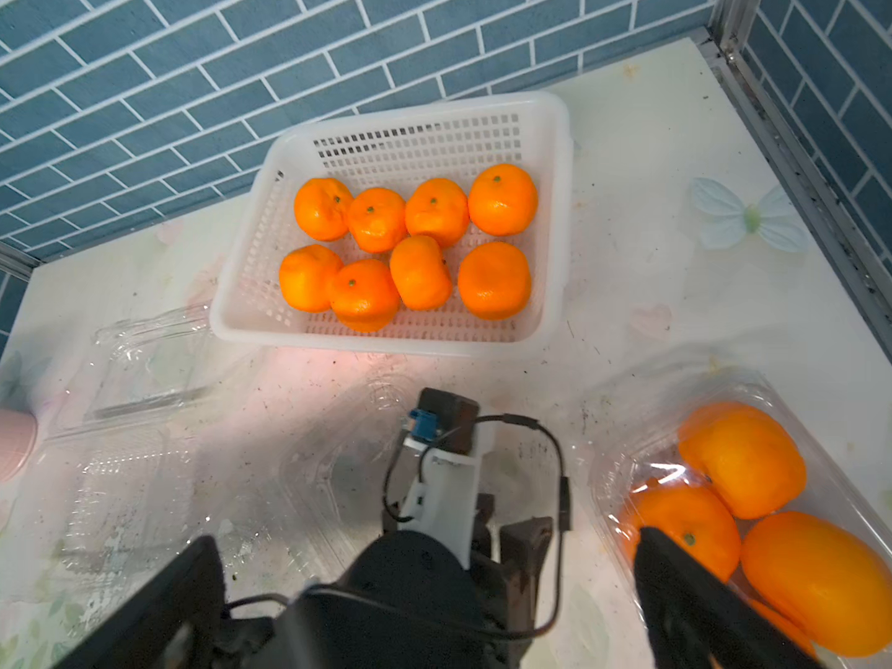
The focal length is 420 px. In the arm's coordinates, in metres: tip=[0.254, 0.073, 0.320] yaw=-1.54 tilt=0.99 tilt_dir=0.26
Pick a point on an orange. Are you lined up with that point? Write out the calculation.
Orange: at (817, 574)
Spot straight below the gripper: (533, 549)
Error right in the picture ≈ 0.171 m
Error up in the picture ≈ -0.011 m
Picture right, in the arm's axes = (cos(yaw), sin(yaw)) = (cos(-1.54), sin(-1.54)) = (0.031, -1.000)
Picture up, in the arm's axes = (-sin(yaw), cos(yaw)) = (1.000, 0.031)
Move = error right · picture right + error up · picture up = 0.171 · (0.031, -1.000) + (-0.011) · (1.000, 0.031) = (-0.006, -0.171) m
Goal = tip + move = (0.254, 0.073) + (-0.006, -0.171) = (0.248, -0.098) m
Length of the move = √((-0.006)² + (-0.171)²) = 0.171 m
Lined up (within 0.02 m)? 0.171 ≥ 0.02, so no
